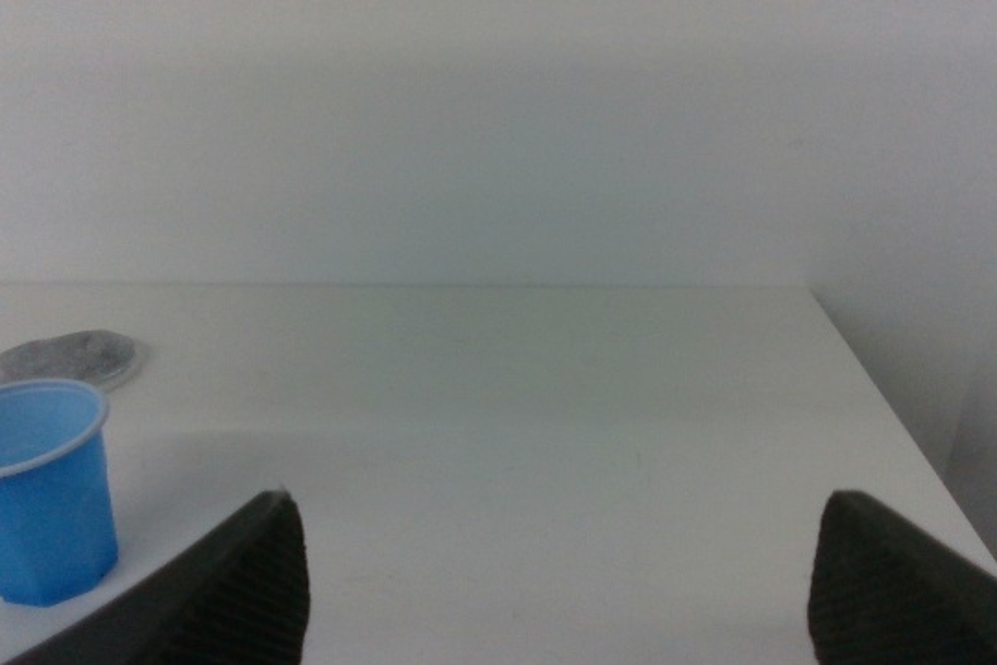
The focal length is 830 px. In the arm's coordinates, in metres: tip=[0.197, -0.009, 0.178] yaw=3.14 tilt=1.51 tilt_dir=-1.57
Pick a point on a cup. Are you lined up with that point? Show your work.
Cup: pixel (13, 442)
Where the gripper would land if lowered vertically: below the picture
Gap right in the picture ≈ -0.222 m
Gap up in the picture ≈ 0.213 m
Picture right, in the arm's axes = (cos(yaw), sin(yaw)) = (cos(3.14), sin(3.14)) = (-1.000, 0.002)
Picture up, in the arm's axes = (-sin(yaw), cos(yaw)) = (-0.002, -1.000)
Move = gap right * picture right + gap up * picture up = -0.222 * (-1.000, 0.002) + 0.213 * (-0.002, -1.000) = (0.222, -0.213) m
New position = tip + move = (0.197, -0.009) + (0.222, -0.213) = (0.419, -0.222) m
Distance to move = sqrt(0.222^2 + (-0.213)^2) = 0.308 m
Lined up (within 0.02 m)? 0.308 >= 0.02, so no
